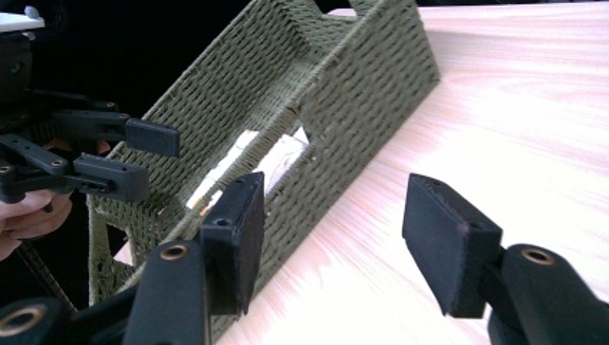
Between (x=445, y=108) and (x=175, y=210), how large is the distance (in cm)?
39.7

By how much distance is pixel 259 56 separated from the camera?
0.48 m

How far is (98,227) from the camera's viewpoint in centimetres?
34.3

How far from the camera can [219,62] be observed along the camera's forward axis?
457 millimetres

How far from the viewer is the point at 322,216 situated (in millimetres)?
326

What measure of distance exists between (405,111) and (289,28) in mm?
263

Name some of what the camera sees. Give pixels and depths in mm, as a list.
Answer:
- basket [345, 79]: 275 mm

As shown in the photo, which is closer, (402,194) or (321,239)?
(402,194)

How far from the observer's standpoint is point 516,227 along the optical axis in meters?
0.23

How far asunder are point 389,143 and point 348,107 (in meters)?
0.07

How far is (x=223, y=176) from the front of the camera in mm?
249

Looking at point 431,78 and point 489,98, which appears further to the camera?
point 431,78

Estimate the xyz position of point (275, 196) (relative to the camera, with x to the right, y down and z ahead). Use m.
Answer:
(-0.026, 0.022, 0.285)

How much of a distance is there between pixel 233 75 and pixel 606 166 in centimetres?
43.5

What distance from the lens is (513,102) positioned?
0.28 m

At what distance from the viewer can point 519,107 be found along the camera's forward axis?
27.6 cm

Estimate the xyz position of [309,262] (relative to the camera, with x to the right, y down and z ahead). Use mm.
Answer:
(5, 88, 307)

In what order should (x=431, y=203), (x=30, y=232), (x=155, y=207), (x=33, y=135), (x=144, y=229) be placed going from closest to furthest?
(x=431, y=203)
(x=33, y=135)
(x=30, y=232)
(x=144, y=229)
(x=155, y=207)
